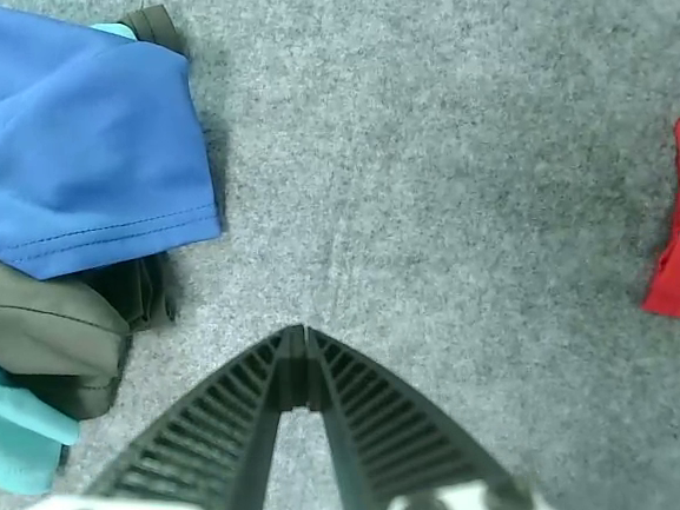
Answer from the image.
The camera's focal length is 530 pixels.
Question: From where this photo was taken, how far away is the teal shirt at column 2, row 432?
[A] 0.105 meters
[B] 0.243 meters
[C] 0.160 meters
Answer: [B] 0.243 meters

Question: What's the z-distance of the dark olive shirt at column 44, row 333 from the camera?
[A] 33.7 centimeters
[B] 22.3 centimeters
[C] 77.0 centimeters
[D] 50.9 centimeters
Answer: [B] 22.3 centimeters

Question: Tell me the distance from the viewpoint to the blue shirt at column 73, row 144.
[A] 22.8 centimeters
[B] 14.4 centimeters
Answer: [A] 22.8 centimeters

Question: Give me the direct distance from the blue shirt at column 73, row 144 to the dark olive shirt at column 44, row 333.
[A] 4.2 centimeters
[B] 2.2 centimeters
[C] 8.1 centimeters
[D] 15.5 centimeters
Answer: [C] 8.1 centimeters

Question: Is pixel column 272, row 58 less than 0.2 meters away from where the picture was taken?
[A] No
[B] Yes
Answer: [A] No

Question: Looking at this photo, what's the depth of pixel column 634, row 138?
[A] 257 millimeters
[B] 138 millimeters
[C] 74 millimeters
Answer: [A] 257 millimeters

